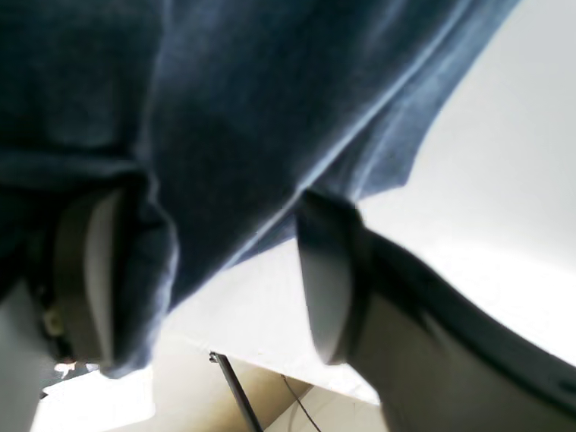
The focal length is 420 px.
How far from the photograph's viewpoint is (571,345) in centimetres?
32.2

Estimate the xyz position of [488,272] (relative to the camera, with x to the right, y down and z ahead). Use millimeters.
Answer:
(92, 28, 216)

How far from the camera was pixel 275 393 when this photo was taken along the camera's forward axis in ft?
4.801

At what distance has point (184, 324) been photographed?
0.147 meters

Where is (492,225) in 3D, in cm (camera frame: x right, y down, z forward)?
(8.5, 0.5, 19.6)

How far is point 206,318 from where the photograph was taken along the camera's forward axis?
0.150m

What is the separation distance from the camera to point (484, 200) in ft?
0.607

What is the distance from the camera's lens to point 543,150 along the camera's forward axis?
0.184 metres

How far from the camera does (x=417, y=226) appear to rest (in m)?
0.177

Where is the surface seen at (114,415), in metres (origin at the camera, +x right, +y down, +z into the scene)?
(-0.373, 0.434, 0.826)

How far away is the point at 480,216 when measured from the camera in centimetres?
18.9

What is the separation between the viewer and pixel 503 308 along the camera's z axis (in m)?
0.242
